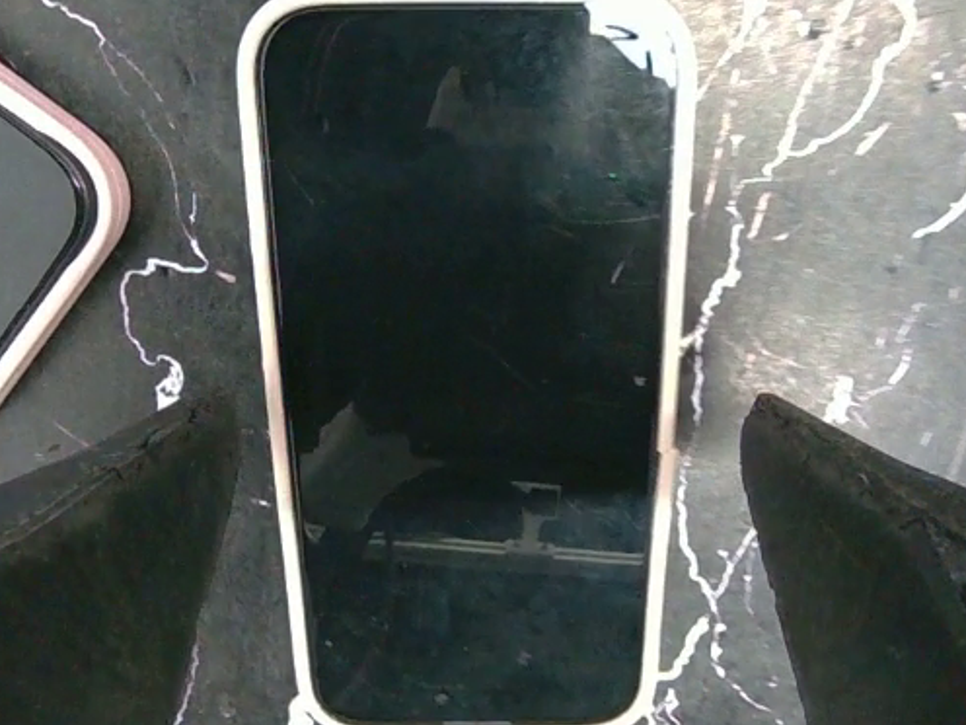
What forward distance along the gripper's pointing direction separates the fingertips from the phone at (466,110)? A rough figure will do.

3 centimeters

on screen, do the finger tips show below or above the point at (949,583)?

above

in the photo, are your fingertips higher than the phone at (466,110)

no

